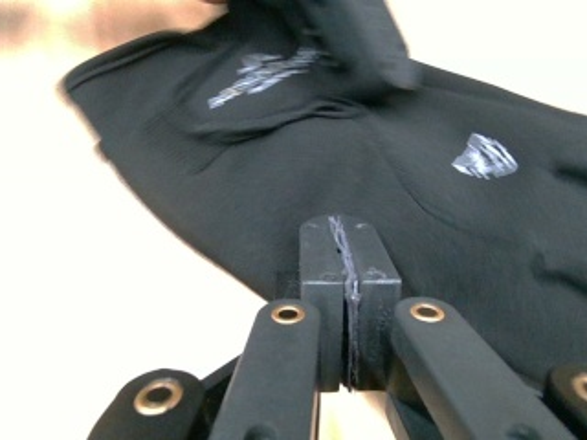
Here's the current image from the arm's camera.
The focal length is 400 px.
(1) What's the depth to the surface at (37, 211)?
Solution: Roughly 0.152 meters.
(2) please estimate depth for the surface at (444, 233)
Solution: Roughly 0.121 meters.
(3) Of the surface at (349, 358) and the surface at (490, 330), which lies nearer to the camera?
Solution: The surface at (349, 358).
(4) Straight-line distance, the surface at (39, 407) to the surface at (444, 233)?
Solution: Roughly 0.131 meters.
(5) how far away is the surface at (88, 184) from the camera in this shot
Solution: Roughly 0.153 meters.
